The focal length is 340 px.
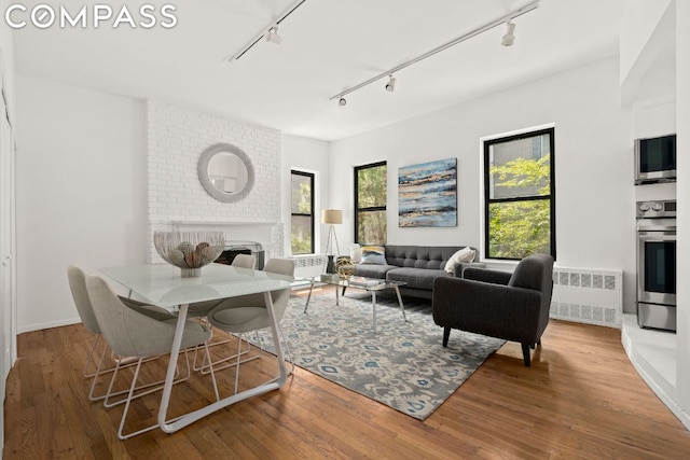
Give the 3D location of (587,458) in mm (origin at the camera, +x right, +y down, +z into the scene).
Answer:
(1112, 1050, 1577)

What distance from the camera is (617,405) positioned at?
79.8 inches

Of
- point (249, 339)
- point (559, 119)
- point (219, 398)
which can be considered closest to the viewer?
point (219, 398)

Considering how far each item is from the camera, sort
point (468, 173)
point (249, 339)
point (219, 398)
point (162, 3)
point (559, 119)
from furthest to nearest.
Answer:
point (468, 173) → point (559, 119) → point (249, 339) → point (162, 3) → point (219, 398)

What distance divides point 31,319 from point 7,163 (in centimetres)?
218

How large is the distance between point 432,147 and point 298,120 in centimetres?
217

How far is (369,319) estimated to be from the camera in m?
3.85

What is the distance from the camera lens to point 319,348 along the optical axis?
9.82 ft

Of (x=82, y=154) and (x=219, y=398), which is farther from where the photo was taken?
(x=82, y=154)

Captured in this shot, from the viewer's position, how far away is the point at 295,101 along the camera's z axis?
473 cm

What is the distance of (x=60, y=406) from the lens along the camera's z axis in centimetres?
205

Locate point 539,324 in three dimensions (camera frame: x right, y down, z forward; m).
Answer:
(1.45, 0.71, 2.56)

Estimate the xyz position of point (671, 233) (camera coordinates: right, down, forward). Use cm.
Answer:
(284, 3, 299)

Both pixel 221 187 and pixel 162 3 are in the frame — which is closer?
pixel 162 3

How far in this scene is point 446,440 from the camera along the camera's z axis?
171 cm

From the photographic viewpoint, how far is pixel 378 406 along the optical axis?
2.03 m

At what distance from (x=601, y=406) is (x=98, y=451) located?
107 inches

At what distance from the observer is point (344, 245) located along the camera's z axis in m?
6.68

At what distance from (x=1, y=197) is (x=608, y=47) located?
5.16 meters

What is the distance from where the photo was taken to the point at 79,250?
4023 mm

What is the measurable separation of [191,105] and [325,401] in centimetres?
430

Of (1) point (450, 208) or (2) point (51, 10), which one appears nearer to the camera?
(2) point (51, 10)

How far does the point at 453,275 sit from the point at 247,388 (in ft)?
9.35
